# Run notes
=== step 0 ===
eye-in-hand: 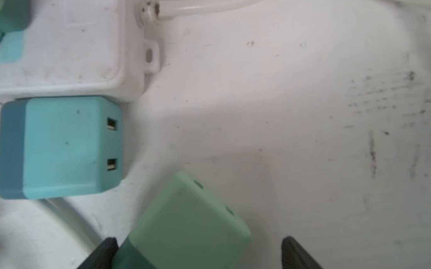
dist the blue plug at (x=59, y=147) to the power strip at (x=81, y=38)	44 millimetres
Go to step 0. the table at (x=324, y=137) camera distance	114 millimetres
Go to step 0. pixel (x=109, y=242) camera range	86 millimetres
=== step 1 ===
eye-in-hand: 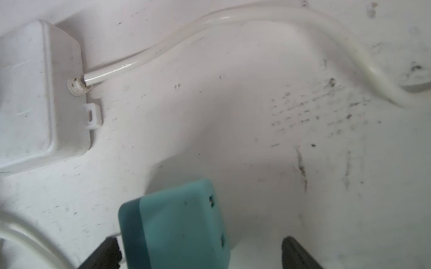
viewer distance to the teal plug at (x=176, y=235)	99 millimetres
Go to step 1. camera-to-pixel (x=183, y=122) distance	126 millimetres
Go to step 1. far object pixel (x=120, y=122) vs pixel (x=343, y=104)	pixel (x=120, y=122)
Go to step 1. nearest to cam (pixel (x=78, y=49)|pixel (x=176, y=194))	pixel (x=176, y=194)
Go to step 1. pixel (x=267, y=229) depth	114 millimetres
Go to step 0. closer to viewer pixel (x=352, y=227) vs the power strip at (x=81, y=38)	the power strip at (x=81, y=38)
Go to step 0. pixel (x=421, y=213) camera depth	113 millimetres
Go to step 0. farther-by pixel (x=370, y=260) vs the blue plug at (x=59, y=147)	26 millimetres
